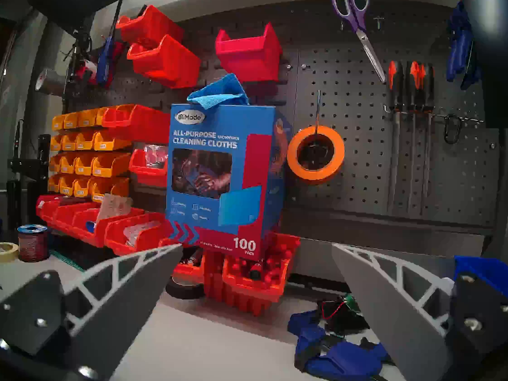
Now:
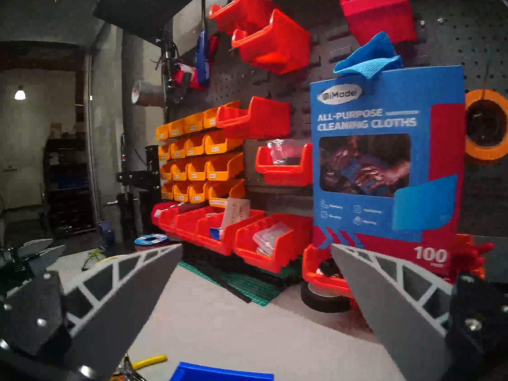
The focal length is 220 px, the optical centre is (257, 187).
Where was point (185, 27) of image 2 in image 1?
[107, 21]
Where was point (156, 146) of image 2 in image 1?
[49, 136]
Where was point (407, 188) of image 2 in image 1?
[228, 193]
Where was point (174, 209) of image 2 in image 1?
[57, 201]
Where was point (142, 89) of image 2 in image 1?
[48, 77]
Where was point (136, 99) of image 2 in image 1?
[39, 86]
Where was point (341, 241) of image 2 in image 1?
[184, 232]
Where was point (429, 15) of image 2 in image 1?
[296, 60]
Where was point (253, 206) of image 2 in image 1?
[135, 205]
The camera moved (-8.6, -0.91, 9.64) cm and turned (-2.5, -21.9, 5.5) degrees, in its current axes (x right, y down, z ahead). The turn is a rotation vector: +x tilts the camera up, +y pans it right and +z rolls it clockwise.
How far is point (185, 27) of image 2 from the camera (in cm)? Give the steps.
In image 1: (107, 21)
Lens distortion: too large to triangulate
Depth ≈ 94.9 cm
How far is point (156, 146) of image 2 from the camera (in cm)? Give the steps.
In image 1: (49, 136)
Lens distortion: too large to triangulate
Depth ≈ 75.4 cm
